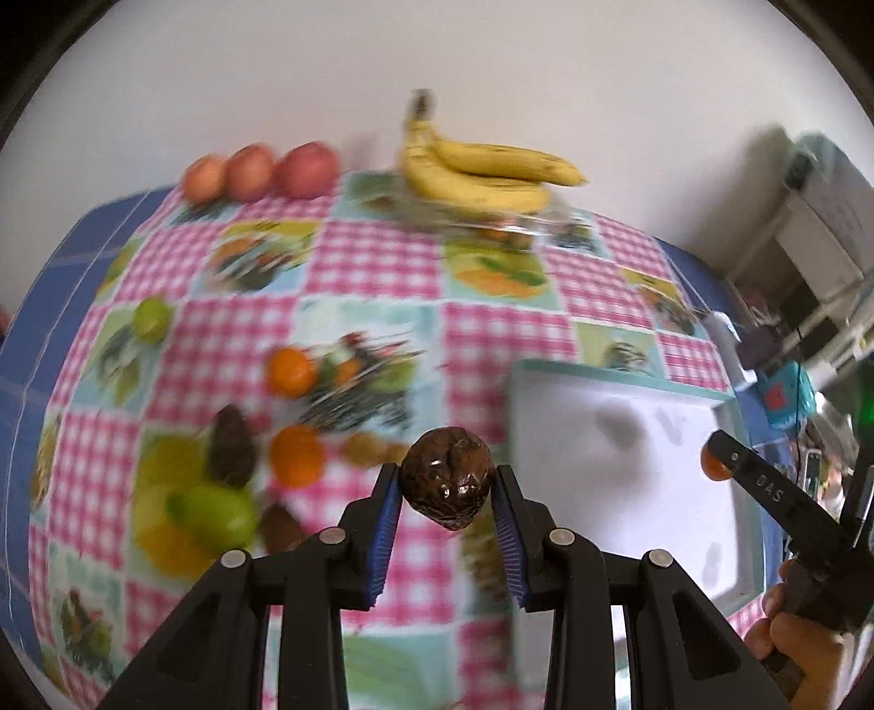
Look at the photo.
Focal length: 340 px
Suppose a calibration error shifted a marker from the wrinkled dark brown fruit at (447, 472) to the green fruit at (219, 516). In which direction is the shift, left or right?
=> left
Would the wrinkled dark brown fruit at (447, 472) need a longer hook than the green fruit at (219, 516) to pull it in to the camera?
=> no
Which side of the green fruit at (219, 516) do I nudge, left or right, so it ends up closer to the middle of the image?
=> left
